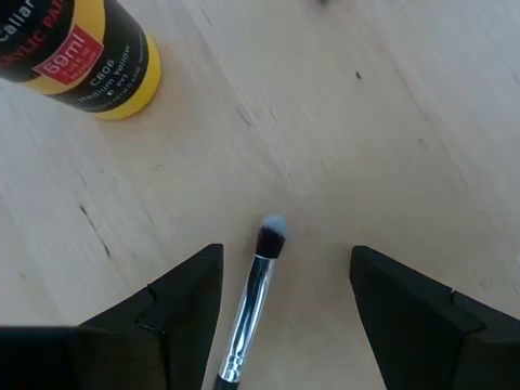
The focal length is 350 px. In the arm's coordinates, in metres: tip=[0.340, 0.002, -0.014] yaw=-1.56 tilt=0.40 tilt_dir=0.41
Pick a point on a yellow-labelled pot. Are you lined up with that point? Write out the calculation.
Yellow-labelled pot: at (56, 51)
Going straight down, the gripper lands at: (287, 259)
Error right in the picture ≈ -0.045 m
Error up in the picture ≈ 0.049 m
Picture right, in the arm's axes = (cos(yaw), sin(yaw)) = (cos(-1.56), sin(-1.56)) = (0.011, -1.000)
Picture up, in the arm's axes = (-sin(yaw), cos(yaw)) = (1.000, 0.011)
Move = error right × picture right + error up × picture up = -0.045 × (0.011, -1.000) + 0.049 × (1.000, 0.011) = (0.049, 0.046) m
Target = tip + move = (0.340, 0.002) + (0.049, 0.046) = (0.389, 0.048) m
Distance to move = √(0.049² + 0.046²) = 0.067 m
Lined up (within 0.02 m)? 0.067 ≥ 0.02, so no
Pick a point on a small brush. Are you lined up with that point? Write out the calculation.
Small brush: at (251, 310)
Going straight down, the gripper lands at: (287, 259)
Error right in the picture ≈ -0.010 m
Error up in the picture ≈ -0.014 m
Picture right, in the arm's axes = (cos(yaw), sin(yaw)) = (cos(-1.56), sin(-1.56)) = (0.011, -1.000)
Picture up, in the arm's axes = (-sin(yaw), cos(yaw)) = (1.000, 0.011)
Move = error right × picture right + error up × picture up = -0.010 × (0.011, -1.000) + (-0.014) × (1.000, 0.011) = (-0.014, 0.010) m
Target = tip + move = (0.340, 0.002) + (-0.014, 0.010) = (0.326, 0.012) m
Distance to move = √((-0.014)² + 0.010²) = 0.017 m
Lined up (within 0.02 m)? 0.017 < 0.02, so yes
